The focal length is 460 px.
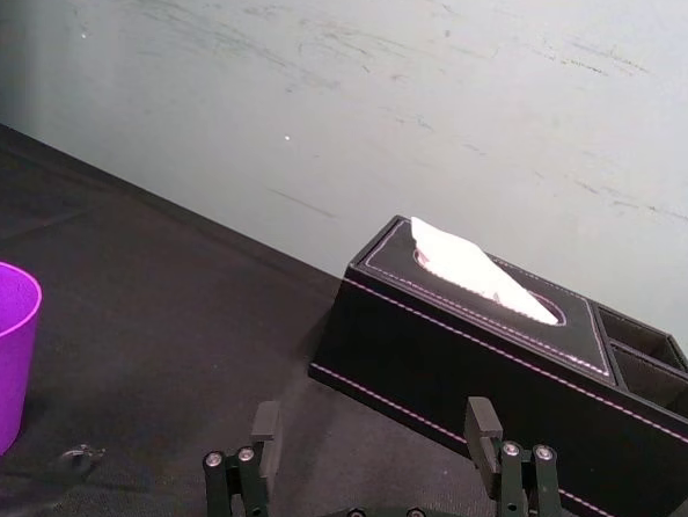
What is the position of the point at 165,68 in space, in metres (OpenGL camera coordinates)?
(-0.287, 0.304, -0.734)

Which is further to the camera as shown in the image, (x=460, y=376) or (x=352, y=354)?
(x=352, y=354)

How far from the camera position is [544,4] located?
540 millimetres

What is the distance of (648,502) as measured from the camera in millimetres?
268

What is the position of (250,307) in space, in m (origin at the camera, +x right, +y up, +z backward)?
(-0.077, -0.041, -0.375)

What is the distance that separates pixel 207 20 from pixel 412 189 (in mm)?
397

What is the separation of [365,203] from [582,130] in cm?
30.3

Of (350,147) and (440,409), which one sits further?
(350,147)

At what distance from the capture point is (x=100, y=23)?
748mm

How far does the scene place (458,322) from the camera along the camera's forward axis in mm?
271

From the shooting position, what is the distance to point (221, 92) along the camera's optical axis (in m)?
0.71

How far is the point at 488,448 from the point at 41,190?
1.487ft

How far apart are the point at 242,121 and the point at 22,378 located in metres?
0.58

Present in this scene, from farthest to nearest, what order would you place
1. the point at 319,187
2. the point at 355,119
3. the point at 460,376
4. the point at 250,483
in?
the point at 319,187 > the point at 355,119 > the point at 460,376 > the point at 250,483

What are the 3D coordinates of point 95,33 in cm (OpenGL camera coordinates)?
(-41.0, 37.2, -75.6)

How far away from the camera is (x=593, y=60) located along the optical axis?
1.776 ft

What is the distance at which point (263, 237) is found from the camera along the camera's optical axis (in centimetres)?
77.4

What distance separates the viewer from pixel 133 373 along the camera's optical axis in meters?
0.28

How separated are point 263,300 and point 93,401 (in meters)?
0.16

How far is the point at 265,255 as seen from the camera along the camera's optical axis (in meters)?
0.46

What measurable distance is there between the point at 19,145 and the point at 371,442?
0.49m

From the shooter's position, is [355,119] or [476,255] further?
[355,119]

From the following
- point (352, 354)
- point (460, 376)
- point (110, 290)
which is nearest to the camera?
point (460, 376)
